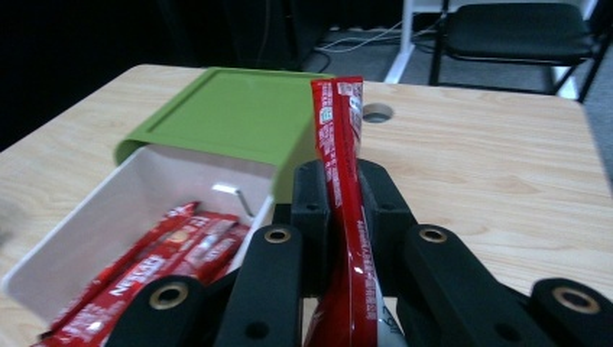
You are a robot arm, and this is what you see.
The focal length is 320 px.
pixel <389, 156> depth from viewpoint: 377 mm
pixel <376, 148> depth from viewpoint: 391 mm
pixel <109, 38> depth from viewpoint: 994 mm
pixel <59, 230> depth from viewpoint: 205 mm
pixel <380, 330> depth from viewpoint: 68 mm
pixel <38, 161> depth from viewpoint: 474 mm
